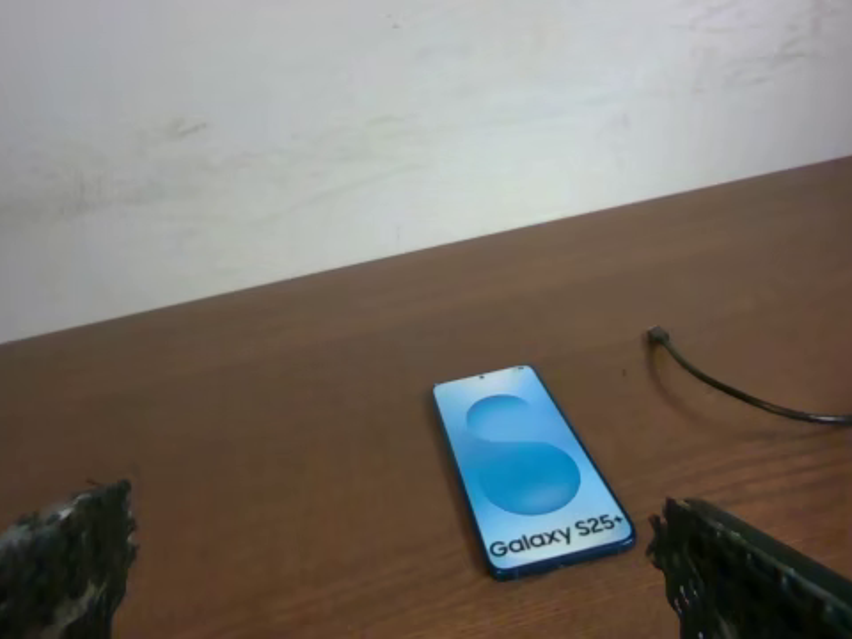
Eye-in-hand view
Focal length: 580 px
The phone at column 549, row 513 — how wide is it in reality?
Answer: 7.4 cm
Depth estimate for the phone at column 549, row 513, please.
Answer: 30.1 cm
